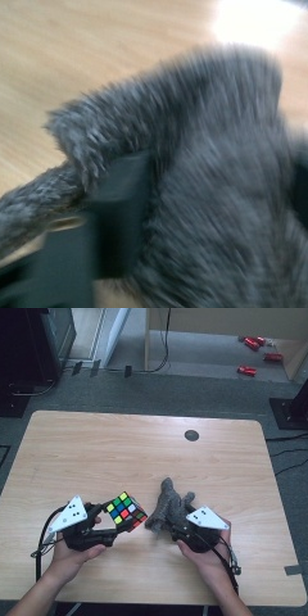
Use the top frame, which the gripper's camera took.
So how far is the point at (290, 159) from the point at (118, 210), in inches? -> 2.4 in.
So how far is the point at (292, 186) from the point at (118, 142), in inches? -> 2.7 in.
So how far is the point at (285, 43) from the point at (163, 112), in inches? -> 10.3 in.
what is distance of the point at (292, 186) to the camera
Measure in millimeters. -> 92 mm.
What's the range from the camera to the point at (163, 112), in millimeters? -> 115 mm.
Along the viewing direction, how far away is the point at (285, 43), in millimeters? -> 300 mm.
